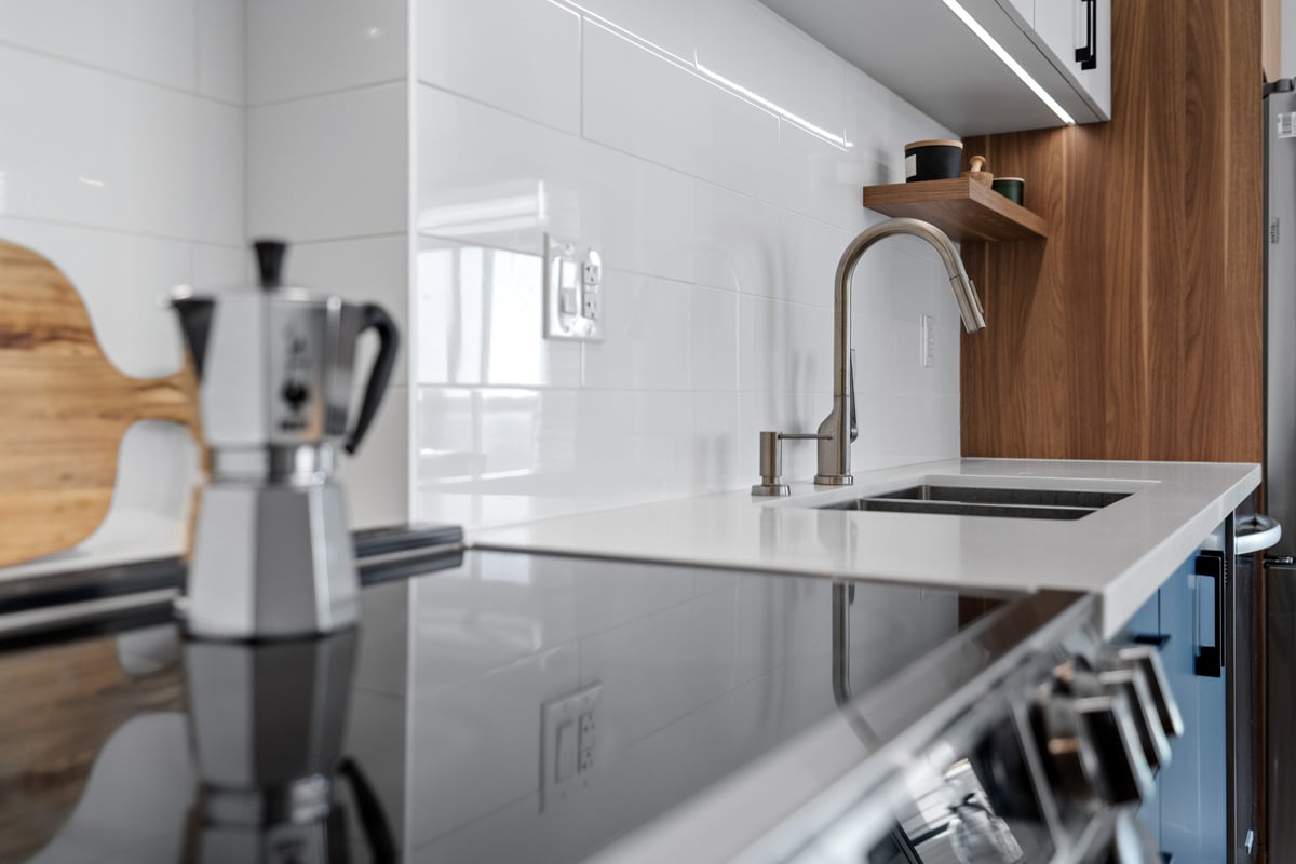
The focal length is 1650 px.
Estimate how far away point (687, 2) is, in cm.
218.9
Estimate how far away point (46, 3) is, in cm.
159.0
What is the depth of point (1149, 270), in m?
3.21
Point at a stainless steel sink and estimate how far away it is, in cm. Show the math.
Position in the image: (986, 502)
Opposite edges: (823, 505), (1126, 495)
Apparent span = sqrt((1126 - 823)**2 + (505 - 495)**2) = 303 px
Actual span ~ 47.0 cm
Distance from the camera = focal length * actual span / apparent span = 1650 * 47.0 / 303 = 255.9 cm
